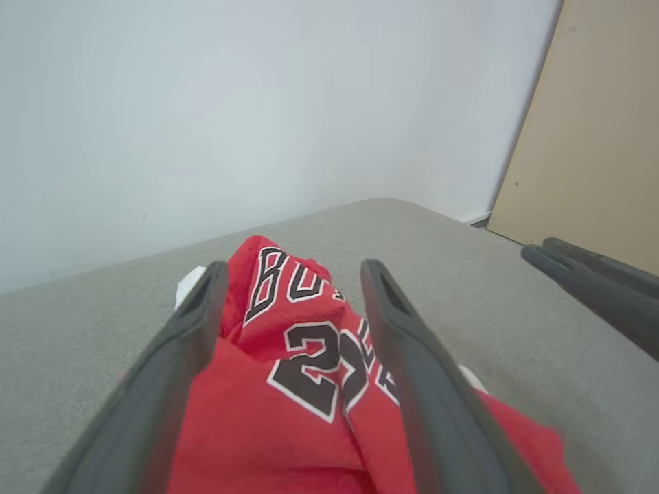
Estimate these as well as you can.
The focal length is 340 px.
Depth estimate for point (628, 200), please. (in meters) Looks like 0.980 m.
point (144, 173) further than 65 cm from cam no
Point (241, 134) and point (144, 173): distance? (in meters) I'd say 0.182 m.
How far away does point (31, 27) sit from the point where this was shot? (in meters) It's 0.348 m away.
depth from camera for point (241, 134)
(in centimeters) 58.7 cm from the camera.
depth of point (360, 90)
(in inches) I'd say 29.0 in.
